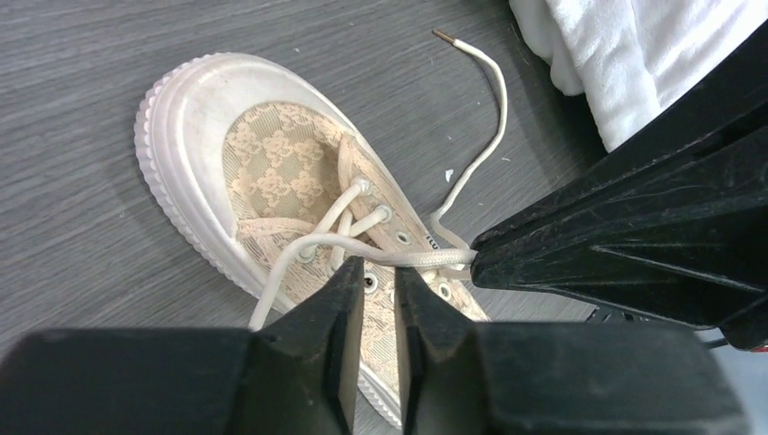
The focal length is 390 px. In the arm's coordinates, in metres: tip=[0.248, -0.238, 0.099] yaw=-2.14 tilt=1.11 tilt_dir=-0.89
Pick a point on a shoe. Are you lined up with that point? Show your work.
Shoe: at (264, 171)
Going straight down, the gripper lands at: (377, 266)
Offset right in the picture ≈ -0.034 m
Offset up in the picture ≈ 0.041 m
Picture right, in the arm's axes = (cos(yaw), sin(yaw)) = (cos(-2.14), sin(-2.14)) = (-0.539, -0.842)
Picture up, in the arm's axes = (-sin(yaw), cos(yaw)) = (0.842, -0.539)
Move = offset right · picture right + offset up · picture up = -0.034 · (-0.539, -0.842) + 0.041 · (0.842, -0.539) = (0.053, 0.007) m
Target = tip + move = (0.248, -0.238) + (0.053, 0.007) = (0.301, -0.231) m
Distance to move = √(0.053² + 0.007²) = 0.053 m
Lined up (within 0.02 m)? 0.053 ≥ 0.02, so no
